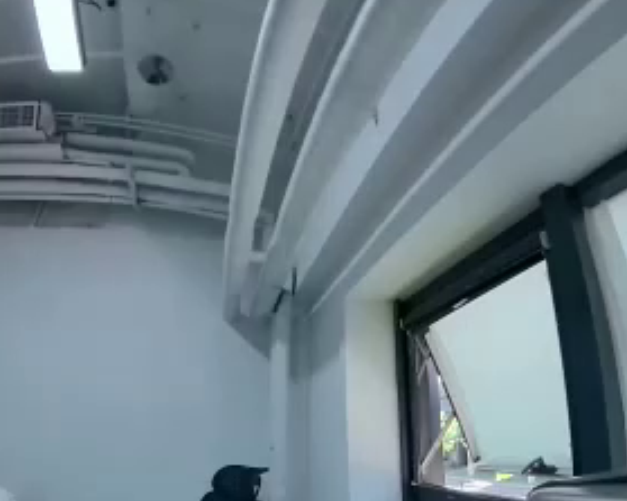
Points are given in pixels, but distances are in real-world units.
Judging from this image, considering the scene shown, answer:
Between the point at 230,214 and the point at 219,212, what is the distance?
119.9 centimetres

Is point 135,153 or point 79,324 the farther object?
point 135,153

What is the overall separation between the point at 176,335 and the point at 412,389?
1.728m

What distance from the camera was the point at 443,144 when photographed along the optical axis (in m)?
1.025

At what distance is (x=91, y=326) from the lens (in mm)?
2197

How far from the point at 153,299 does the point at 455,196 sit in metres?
2.214

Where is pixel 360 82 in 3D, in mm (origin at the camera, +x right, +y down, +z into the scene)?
(107, -441, 888)

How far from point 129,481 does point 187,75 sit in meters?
2.670

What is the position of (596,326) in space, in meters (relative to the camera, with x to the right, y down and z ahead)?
(0.648, 0.135, 0.602)

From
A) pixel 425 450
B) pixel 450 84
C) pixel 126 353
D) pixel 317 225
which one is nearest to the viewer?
pixel 450 84

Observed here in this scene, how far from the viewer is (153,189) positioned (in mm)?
2486

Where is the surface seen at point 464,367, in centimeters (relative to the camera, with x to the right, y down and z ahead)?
(66.6, 49.6, 133.3)

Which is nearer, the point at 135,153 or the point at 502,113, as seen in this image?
the point at 502,113

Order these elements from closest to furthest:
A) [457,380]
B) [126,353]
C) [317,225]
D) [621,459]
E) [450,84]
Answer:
1. [621,459]
2. [450,84]
3. [457,380]
4. [317,225]
5. [126,353]

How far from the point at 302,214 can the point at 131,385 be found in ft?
5.556

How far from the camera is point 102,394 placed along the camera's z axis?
198.9 cm

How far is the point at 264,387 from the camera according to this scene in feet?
7.662

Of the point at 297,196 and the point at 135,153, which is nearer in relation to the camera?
the point at 297,196

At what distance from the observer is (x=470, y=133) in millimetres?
874

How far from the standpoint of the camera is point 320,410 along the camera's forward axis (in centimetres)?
171.9

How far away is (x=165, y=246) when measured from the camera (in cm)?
267.6

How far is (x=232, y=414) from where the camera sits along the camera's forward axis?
7.114 ft

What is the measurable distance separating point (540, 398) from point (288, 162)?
2.385m
